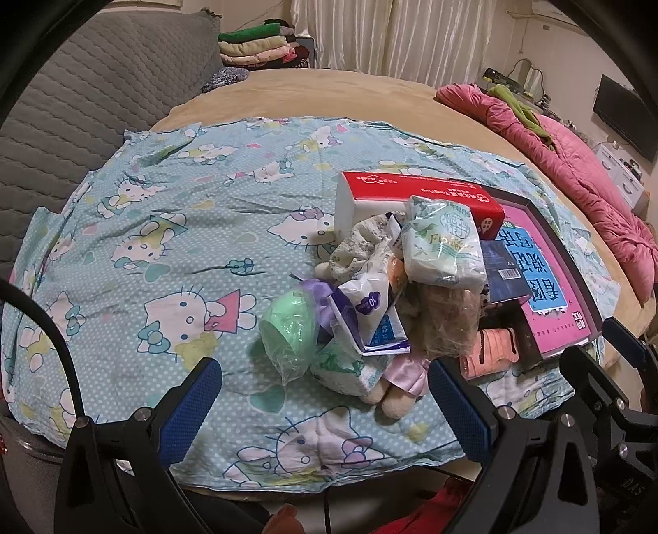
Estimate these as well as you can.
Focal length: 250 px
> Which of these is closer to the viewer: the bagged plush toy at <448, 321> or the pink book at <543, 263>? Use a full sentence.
Of the pink book at <543, 263> and the bagged plush toy at <448, 321>, the one nearer the lens is the bagged plush toy.
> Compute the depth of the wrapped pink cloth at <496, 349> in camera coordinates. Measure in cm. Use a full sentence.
From the lens, the wrapped pink cloth at <496, 349> is about 19.1 cm away.
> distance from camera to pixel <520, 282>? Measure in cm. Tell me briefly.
Measured from the camera, pixel <520, 282> is 19.5 cm away.
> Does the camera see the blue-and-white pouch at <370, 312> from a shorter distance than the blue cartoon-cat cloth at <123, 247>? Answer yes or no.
Yes
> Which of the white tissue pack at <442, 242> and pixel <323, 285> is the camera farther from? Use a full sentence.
Between the white tissue pack at <442, 242> and pixel <323, 285>, the more distant from the lens is pixel <323, 285>.
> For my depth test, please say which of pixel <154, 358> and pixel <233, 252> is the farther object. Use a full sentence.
Seen from the camera, of pixel <154, 358> and pixel <233, 252> the further one is pixel <233, 252>.
